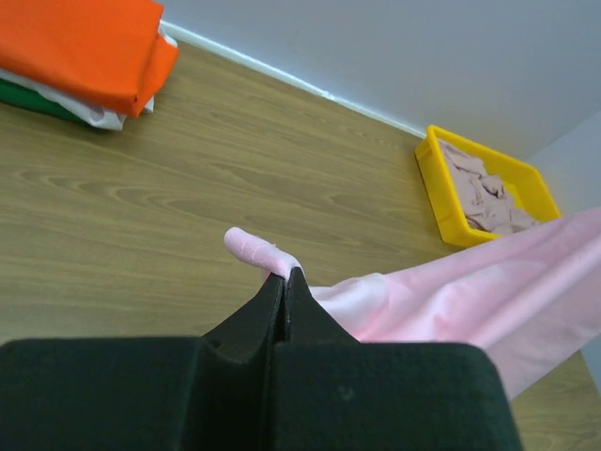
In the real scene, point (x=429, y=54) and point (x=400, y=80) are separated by 7 centimetres, point to point.
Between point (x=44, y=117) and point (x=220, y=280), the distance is 27 centimetres.
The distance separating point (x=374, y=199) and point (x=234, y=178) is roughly 25 centimetres.
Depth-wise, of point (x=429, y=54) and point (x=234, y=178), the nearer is point (x=234, y=178).
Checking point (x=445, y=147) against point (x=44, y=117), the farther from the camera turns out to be point (x=445, y=147).
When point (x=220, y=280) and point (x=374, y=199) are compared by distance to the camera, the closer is point (x=220, y=280).
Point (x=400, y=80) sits 70 centimetres from the camera.
